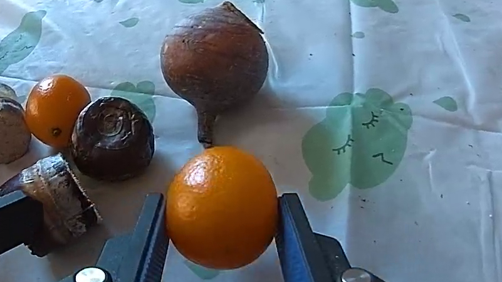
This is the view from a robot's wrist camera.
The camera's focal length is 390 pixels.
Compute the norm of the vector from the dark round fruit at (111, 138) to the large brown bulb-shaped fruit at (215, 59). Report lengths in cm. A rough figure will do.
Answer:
roughly 5 centimetres
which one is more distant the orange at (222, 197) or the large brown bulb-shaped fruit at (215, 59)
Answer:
the large brown bulb-shaped fruit
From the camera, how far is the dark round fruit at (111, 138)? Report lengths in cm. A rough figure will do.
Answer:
roughly 16 centimetres
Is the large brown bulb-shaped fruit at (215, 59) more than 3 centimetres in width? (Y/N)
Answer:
Y
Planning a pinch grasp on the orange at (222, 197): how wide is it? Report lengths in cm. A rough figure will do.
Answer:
roughly 3 centimetres
